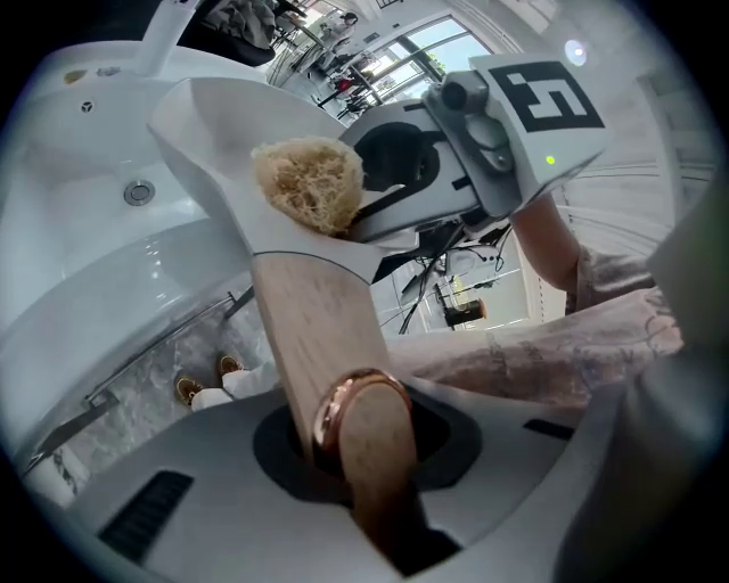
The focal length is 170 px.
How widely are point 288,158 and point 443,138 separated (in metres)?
0.098

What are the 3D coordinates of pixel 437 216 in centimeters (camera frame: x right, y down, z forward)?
(4.6, -4.6, 9.9)

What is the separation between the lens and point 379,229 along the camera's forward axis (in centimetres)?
10.6

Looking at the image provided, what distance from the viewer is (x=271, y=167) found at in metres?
0.067

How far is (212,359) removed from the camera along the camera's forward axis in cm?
60.7

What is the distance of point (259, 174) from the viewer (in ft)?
0.222

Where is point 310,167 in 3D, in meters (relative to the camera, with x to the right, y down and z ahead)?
(-0.026, -0.057, 0.068)

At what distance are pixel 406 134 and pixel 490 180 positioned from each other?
66 mm

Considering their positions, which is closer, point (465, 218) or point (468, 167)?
point (468, 167)

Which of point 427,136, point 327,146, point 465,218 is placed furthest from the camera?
point 465,218

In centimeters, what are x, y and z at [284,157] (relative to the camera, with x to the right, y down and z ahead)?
(-3.9, -6.4, 6.7)

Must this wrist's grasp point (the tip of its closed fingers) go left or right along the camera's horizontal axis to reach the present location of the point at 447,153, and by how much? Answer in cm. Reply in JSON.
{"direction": "right", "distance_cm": 4.5}

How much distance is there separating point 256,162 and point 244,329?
954 millimetres

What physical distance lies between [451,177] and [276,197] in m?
0.102

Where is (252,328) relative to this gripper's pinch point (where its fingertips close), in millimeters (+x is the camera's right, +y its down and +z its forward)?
(-612, 153, 704)

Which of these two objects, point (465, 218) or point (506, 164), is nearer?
point (506, 164)

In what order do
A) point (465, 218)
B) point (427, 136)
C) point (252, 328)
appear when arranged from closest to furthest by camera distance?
point (427, 136)
point (465, 218)
point (252, 328)

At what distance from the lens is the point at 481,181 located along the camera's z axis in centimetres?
8.3

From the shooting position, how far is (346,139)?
105 mm

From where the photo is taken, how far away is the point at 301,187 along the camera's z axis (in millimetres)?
69

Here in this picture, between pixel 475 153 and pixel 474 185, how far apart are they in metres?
0.021

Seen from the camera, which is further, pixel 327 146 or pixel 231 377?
pixel 231 377

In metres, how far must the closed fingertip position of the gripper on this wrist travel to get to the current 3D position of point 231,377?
0.734

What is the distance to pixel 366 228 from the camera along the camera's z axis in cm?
10.8

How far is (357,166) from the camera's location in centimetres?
7.3

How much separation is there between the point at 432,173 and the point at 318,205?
0.077 metres

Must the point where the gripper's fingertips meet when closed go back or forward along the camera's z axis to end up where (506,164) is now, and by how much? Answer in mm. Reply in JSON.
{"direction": "back", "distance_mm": 39}
